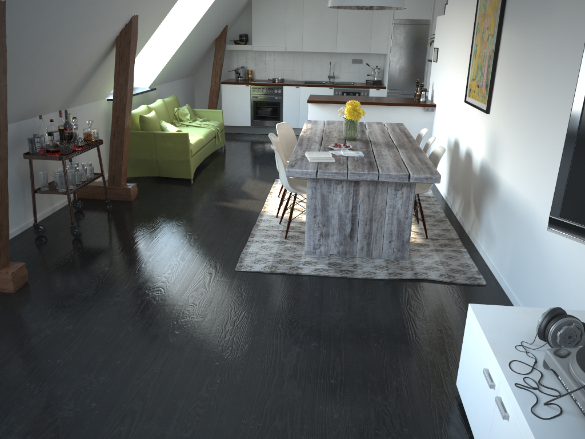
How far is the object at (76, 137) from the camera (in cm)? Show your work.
Edge pixels: (74, 117), (79, 150)
Real size ≈ 29.4 cm
Apparent size = sqrt((79 - 74)^2 + (150 - 117)^2) = 33 px
Focal length ≈ 510 px
Distance = focal length * real size / apparent size = 510 * 29.4 / 33 = 454.4 cm
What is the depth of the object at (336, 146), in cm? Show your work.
Edge pixels: (327, 146), (345, 145)
Real size ≈ 15.4 cm
Apparent size = sqrt((345 - 327)^2 + (146 - 145)^2) = 18 px
Distance = focal length * real size / apparent size = 510 * 15.4 / 18 = 436.3 cm
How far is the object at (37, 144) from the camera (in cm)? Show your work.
Edge pixels: (36, 134), (36, 155)
Real size ≈ 17.6 cm
Apparent size = 155 - 134 = 21 px
Distance = focal length * real size / apparent size = 510 * 17.6 / 21 = 427.4 cm
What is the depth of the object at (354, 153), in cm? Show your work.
Edge pixels: (342, 153), (363, 153)
Real size ≈ 18.0 cm
Apparent size = 363 - 342 = 21 px
Distance = focal length * real size / apparent size = 510 * 18.0 / 21 = 437.1 cm
